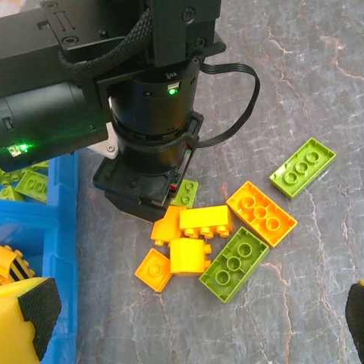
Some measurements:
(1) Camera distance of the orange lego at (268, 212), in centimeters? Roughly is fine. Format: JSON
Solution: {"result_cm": 28}
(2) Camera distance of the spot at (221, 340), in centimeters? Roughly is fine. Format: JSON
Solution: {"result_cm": 27}
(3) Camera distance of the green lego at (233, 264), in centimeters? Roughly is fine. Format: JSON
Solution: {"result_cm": 28}
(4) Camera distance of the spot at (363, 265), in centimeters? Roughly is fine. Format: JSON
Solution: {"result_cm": 25}
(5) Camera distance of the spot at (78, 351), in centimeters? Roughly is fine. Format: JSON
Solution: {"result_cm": 30}
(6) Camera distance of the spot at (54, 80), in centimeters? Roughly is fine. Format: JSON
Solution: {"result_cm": 15}
